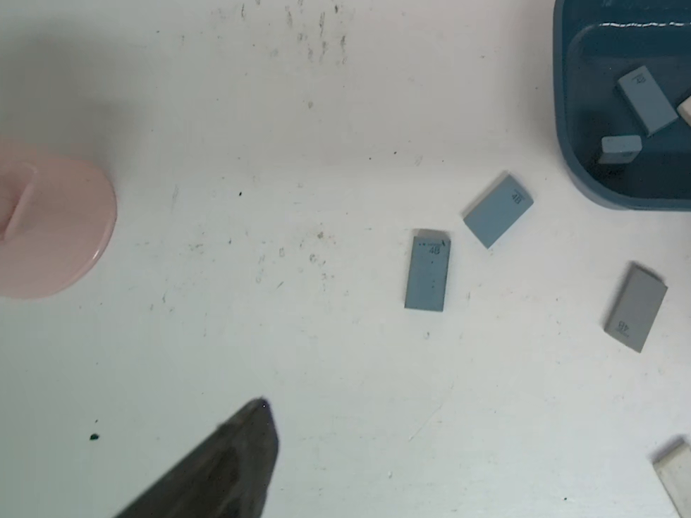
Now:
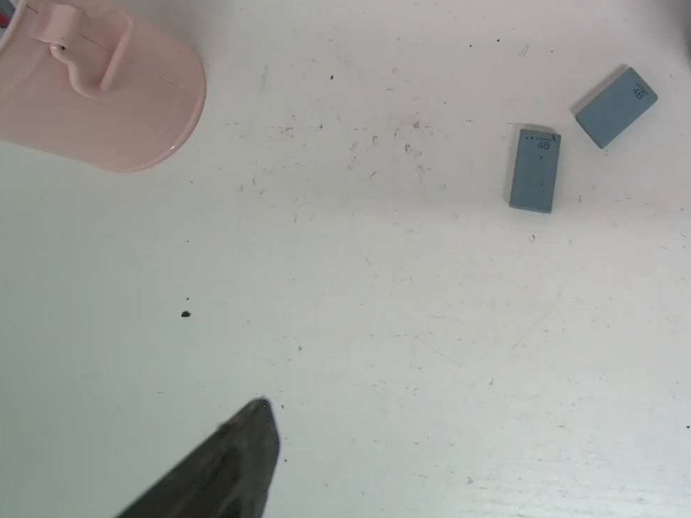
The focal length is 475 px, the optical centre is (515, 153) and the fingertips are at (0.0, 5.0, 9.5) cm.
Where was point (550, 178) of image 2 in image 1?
[441, 279]
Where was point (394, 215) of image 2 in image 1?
[300, 323]
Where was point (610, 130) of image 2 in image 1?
[494, 232]
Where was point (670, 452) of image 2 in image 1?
out of view
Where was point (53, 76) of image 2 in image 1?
out of view
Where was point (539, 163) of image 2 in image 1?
[430, 267]
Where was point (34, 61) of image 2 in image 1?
out of view
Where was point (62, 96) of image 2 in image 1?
out of view
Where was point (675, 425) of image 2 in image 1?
[554, 498]
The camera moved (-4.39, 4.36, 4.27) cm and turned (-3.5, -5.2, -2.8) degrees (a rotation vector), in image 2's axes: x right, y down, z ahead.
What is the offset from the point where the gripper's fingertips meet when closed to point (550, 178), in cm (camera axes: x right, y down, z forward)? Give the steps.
Same point in image 1: (441, 279)
Lens distortion: small
Without the rotation = (441, 279) rotated by (3.5, 5.2, 2.8) degrees = (480, 245)
Disparity in x = 480 - 550 = -70 px
Pixels from centre = 480 - 515 = -35 px
Depth = (focal length * move right - pixels from centre * move ahead) / disparity = (475 * (-4.39) - (-35) * 4.27) / (-70) = (-2085.25 - (-149.45)) / (-70) = -1935.8 / (-70) = 27.7 cm
Right of the camera ≈ 2.0 cm
Down from the camera ≈ 1.3 cm
From the fingertips = (right, down, depth) - fingertips = (2.0, 1.3, 27.7) - (0.0, 5.0, 9.5) = (2.0, -3.7, 18.2) cm
Would closing now pinch that exact spot? no
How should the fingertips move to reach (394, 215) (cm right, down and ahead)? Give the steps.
Same point in image 1: (300, 323)
Lens distortion: small, but non-square pixels can throw off triangulation
Depth ≈ 28.6 cm
Right of the camera ≈ -7.3 cm
Down from the camera ≈ 3.5 cm
From the fingertips = (right, down, depth) - fingertips = (-7.3, 3.5, 28.6) - (0.0, 5.0, 9.5) = (-7.3, -1.5, 19.1) cm
Would closing now pinch that exact spot? no
